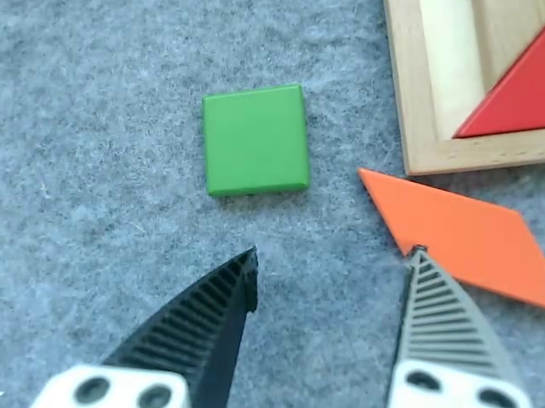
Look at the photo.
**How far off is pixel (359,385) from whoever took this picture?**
127 millimeters.

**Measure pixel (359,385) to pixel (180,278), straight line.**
70 millimeters.

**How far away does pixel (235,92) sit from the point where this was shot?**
141 millimeters.

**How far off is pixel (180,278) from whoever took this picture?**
138 millimeters.

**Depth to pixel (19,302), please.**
146 millimeters.

